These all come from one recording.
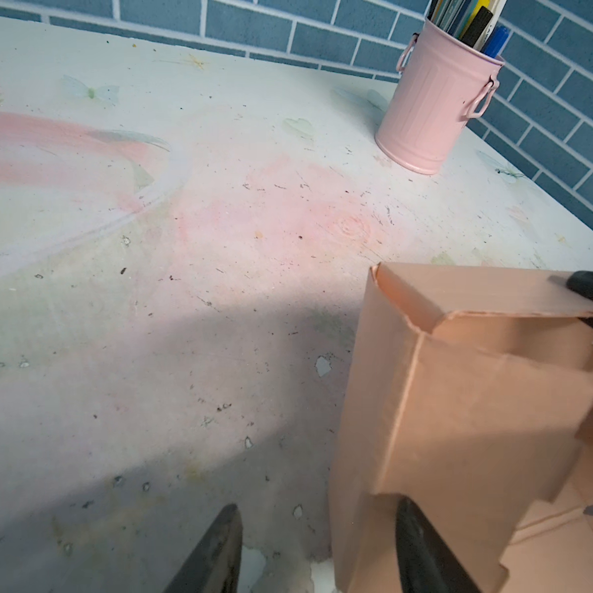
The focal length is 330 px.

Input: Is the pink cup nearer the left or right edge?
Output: right
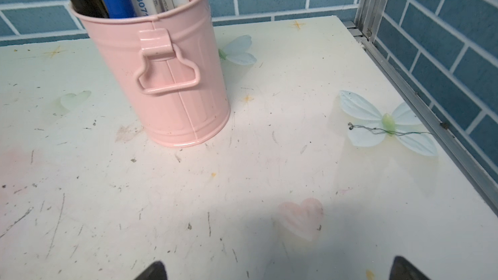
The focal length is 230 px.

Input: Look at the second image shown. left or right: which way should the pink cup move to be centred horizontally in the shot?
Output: right
